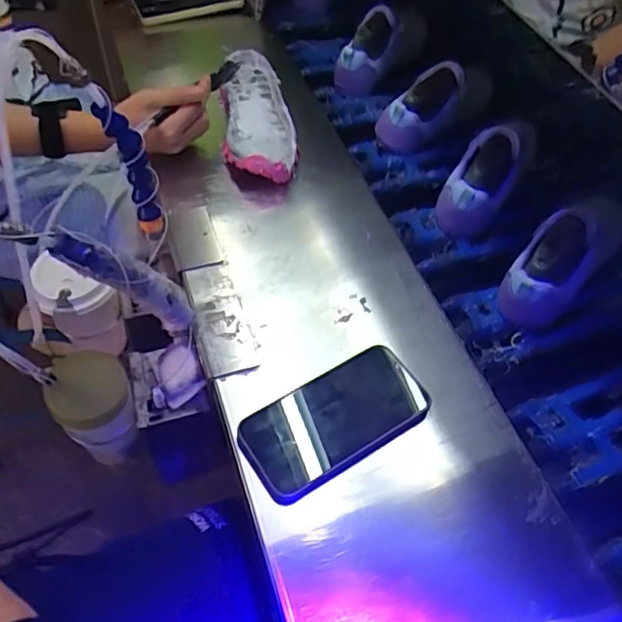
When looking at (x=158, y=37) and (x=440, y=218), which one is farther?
(x=158, y=37)

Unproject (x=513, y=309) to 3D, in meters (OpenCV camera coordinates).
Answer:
(0.210, -0.001, 0.602)

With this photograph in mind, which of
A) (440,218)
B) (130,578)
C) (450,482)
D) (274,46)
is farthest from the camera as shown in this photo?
(274,46)

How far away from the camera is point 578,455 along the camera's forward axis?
552 mm

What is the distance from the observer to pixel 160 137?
2.213ft

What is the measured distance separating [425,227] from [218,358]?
33.5cm

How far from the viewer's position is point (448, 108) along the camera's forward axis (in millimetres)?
798

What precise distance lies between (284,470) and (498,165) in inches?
16.82

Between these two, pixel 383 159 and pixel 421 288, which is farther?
pixel 383 159

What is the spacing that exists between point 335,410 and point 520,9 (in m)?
0.909

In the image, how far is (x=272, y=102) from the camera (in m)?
0.776

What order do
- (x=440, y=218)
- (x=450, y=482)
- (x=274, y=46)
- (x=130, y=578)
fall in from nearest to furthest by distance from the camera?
(x=450, y=482) → (x=130, y=578) → (x=440, y=218) → (x=274, y=46)

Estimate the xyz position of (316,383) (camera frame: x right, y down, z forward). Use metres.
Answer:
(0.005, 0.065, 0.525)

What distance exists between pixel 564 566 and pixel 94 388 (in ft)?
1.436

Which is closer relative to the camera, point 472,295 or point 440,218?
point 472,295

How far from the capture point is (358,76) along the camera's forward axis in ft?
2.830

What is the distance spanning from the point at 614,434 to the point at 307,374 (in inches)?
12.26

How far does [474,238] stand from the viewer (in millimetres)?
718

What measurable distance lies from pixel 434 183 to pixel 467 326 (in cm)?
25.7

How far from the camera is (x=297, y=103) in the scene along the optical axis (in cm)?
82.4

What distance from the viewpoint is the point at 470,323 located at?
0.637m

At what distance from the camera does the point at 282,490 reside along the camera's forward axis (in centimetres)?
46.4

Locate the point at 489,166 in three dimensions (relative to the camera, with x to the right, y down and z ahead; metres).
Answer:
(0.203, -0.165, 0.661)
